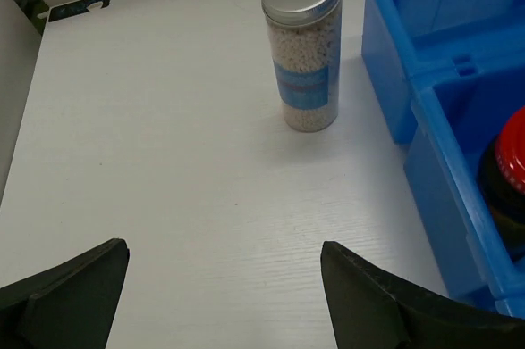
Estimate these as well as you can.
Q1. How far apart are the jaw tips and the red-capped bottle at (x=503, y=171) (centimeters)?
A1. About 16.1 centimetres.

Q2. How far are you from the blue bin at (x=462, y=85)? Measure from the fingertips. In centimeters, please.
A2. About 21.1 centimetres.

